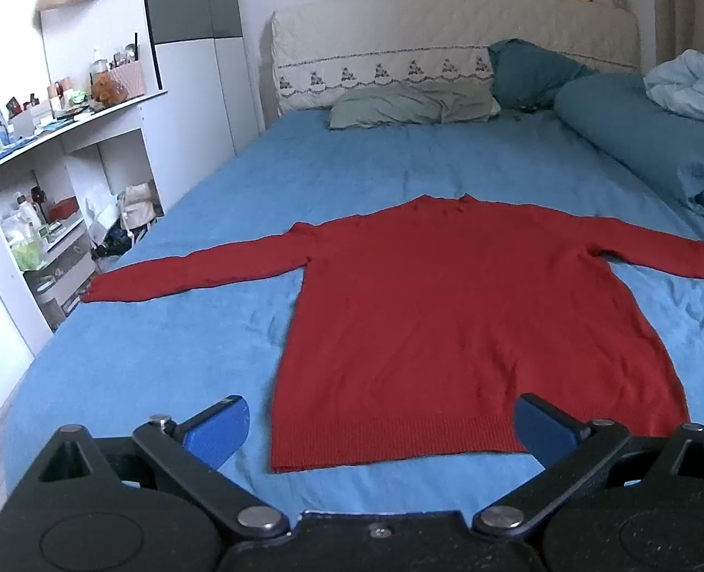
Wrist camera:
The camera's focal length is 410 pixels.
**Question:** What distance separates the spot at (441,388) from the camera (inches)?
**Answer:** 15.9 inches.

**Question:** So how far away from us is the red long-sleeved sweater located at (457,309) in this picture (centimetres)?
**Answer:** 50.7 centimetres.

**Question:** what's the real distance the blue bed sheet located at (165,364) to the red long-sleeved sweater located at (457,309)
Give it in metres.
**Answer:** 0.382 metres.

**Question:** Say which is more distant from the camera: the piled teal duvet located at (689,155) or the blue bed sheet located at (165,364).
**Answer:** The piled teal duvet.

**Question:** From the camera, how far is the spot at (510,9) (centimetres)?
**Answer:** 148.9 centimetres.

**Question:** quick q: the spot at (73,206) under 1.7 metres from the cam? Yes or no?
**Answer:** Yes.

